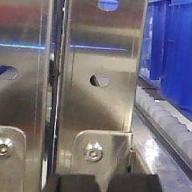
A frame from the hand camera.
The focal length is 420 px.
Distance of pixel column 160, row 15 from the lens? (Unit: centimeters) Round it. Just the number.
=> 65
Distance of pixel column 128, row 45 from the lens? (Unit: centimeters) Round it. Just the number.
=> 26
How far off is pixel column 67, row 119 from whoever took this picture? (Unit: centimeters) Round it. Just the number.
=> 26
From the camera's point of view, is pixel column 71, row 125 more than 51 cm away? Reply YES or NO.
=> NO.
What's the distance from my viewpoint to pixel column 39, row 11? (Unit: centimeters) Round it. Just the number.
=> 25
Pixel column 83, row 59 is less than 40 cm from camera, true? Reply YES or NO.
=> YES.
